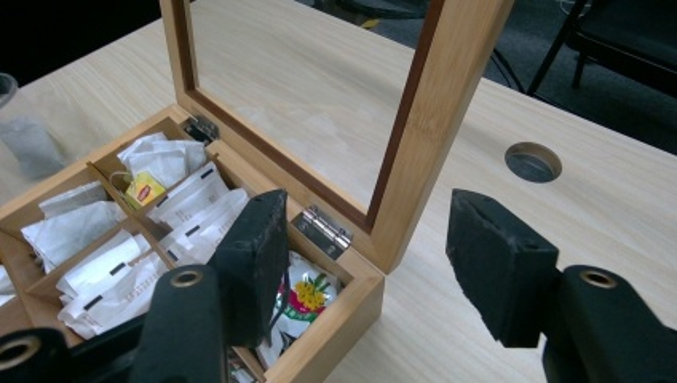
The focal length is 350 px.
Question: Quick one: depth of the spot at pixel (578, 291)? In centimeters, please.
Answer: about 6.1 centimeters

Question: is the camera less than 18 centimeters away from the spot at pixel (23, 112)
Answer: no

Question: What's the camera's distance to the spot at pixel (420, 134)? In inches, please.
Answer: about 5.5 inches

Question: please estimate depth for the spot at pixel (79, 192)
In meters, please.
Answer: about 0.248 meters

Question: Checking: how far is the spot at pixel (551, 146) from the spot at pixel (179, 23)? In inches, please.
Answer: about 13.4 inches

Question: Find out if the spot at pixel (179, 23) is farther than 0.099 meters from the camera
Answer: yes

